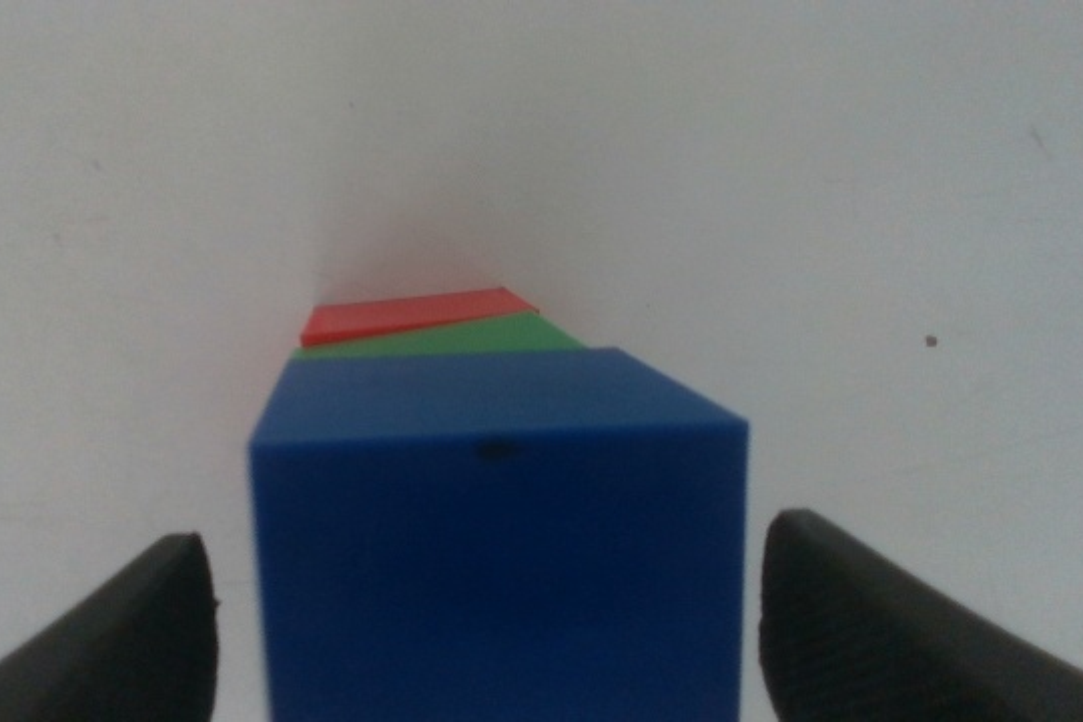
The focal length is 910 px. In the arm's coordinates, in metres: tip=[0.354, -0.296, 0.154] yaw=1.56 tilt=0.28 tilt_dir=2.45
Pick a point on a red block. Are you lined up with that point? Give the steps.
Red block: at (341, 321)
Where the gripper would land: (496, 592)
Error right in the picture ≈ -0.015 m
Error up in the picture ≈ 0.026 m
Picture right, in the arm's axes = (cos(yaw), sin(yaw)) = (cos(1.56), sin(1.56)) = (0.011, 1.000)
Picture up, in the arm's axes = (-sin(yaw), cos(yaw)) = (-1.000, 0.011)
Move = error right × picture right + error up × picture up = -0.015 × (0.011, 1.000) + 0.026 × (-1.000, 0.011) = (-0.026, -0.015) m
Target = tip + move = (0.354, -0.296) + (-0.026, -0.015) = (0.328, -0.311) m
Length of the move = √((-0.026)² + (-0.015)²) = 0.030 m
Lined up (within 0.02 m)? 0.030 ≥ 0.02, so no
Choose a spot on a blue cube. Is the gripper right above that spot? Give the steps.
Blue cube: at (498, 492)
Where the gripper would land: (496, 592)
Error right in the picture ≈ 0.000 m
Error up in the picture ≈ 0.014 m
Picture right, in the arm's axes = (cos(yaw), sin(yaw)) = (cos(1.56), sin(1.56)) = (0.011, 1.000)
Picture up, in the arm's axes = (-sin(yaw), cos(yaw)) = (-1.000, 0.011)
Move = error right × picture right + error up × picture up = 0.000 × (0.011, 1.000) + 0.014 × (-1.000, 0.011) = (-0.014, 0.000) m
Target = tip + move = (0.354, -0.296) + (-0.014, 0.000) = (0.340, -0.296) m
Length of the move = √((-0.014)² + 0.000²) = 0.014 m
Lined up (within 0.02 m)? 0.014 < 0.02, so yes
